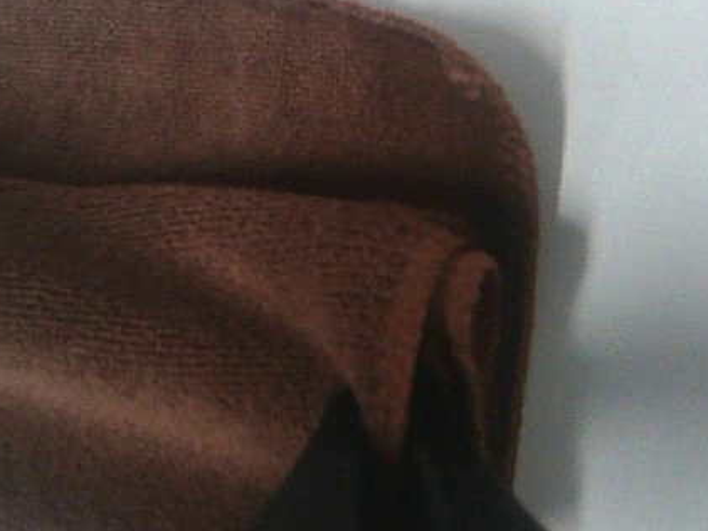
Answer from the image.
Operator: Range to the towel @ (142, 229) in centimeters?
Robot: 14.1 centimetres.
Operator: Measured from the camera, is the spot at pixel (76, 111) farther than the spot at pixel (702, 336)?
Robot: Yes.
Operator: I'm wondering how far the spot at pixel (702, 336) is from the towel @ (142, 229). [centimeters]
Robot: 9.2 centimetres.
Operator: What's the 3D distance the spot at pixel (384, 498) to the spot at pixel (83, 239) in centimeters?
Robot: 7.4 centimetres.
Operator: Order the spot at pixel (384, 498) and the spot at pixel (83, 239) by distance to the camera: which is closest?
Robot: The spot at pixel (384, 498).
Operator: Between the spot at pixel (76, 111) and the spot at pixel (224, 271), how far is it in centimeters?
Robot: 5.8 centimetres.
Operator: What's the as-the-crow-flies distance from the spot at pixel (560, 86) to the spot at pixel (313, 135) in centimeters?
Robot: 4.3 centimetres.
